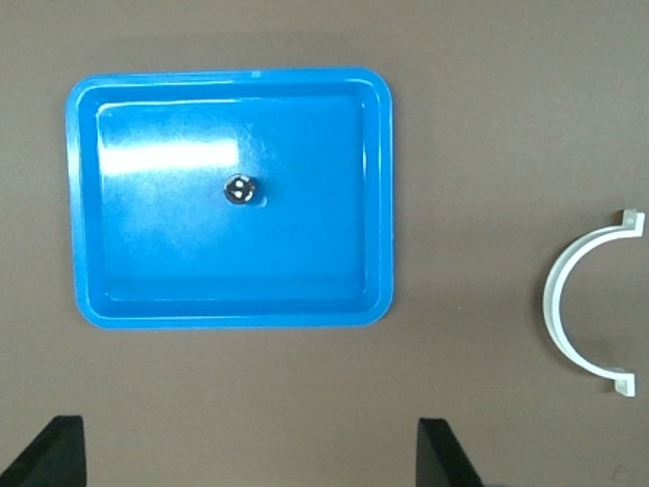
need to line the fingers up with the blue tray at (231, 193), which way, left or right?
Left
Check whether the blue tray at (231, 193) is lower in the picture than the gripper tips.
No
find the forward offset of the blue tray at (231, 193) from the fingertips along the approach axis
Approx. 40.2 cm
